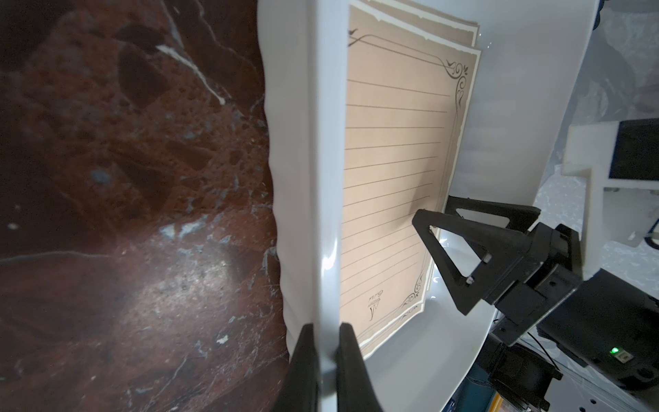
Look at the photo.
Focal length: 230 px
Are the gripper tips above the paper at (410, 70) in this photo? no
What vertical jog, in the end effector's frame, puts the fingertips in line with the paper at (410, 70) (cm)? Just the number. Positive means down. -9.3
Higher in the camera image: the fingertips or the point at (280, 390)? the fingertips
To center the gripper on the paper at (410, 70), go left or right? right
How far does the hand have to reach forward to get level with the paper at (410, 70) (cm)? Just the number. 11.5
